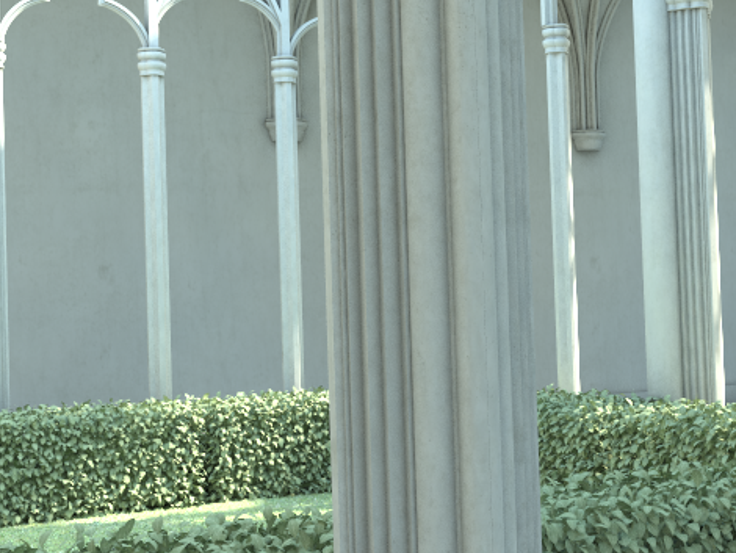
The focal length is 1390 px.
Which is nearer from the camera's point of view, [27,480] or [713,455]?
[713,455]

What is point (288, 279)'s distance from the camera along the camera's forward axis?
519 inches

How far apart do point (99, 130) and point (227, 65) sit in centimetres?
184

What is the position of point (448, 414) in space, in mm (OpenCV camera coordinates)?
(238, 404, 4078)

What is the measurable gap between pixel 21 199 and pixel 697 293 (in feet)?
29.4

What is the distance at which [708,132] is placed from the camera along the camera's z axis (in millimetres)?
10173

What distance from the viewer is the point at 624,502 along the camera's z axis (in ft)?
16.8

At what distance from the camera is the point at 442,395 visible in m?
4.07

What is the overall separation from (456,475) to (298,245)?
9274 mm

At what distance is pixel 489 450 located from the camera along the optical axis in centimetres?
404

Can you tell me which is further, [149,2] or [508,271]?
[149,2]

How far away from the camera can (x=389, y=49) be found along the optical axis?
4151 mm

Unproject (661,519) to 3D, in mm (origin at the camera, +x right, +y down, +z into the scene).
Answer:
(1105, 914, 5172)

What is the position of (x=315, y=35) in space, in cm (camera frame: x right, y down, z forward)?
(-67, -311, 1797)

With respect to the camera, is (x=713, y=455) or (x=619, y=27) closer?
(x=713, y=455)

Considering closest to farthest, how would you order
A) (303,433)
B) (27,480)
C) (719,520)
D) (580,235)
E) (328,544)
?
(328,544) < (719,520) < (27,480) < (303,433) < (580,235)

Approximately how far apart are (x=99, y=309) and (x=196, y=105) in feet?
9.06

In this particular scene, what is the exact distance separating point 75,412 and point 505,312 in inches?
309

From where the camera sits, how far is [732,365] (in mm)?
20690

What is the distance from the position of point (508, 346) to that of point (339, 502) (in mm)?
684

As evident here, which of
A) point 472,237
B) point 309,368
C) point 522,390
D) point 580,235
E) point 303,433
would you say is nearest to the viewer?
point 472,237

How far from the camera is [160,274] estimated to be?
41.4 ft

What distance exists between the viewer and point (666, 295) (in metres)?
10.2
